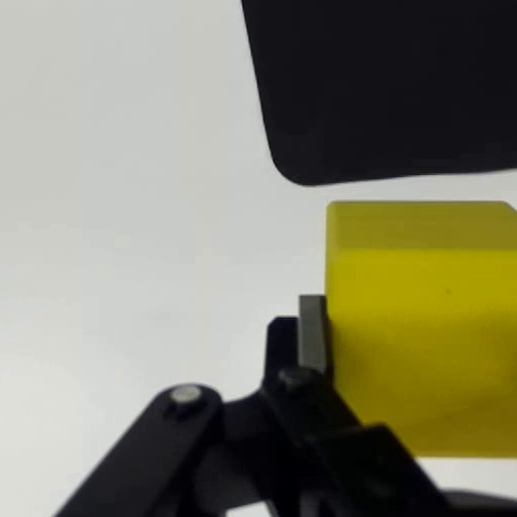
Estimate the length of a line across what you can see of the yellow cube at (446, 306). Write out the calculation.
Physical span ≈ 6.3 cm
Endpoints: (446, 202), (446, 457)
Apparent span = 457 - 202 = 255 px
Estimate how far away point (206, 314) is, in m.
0.405
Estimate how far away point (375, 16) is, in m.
0.314
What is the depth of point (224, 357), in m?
0.418
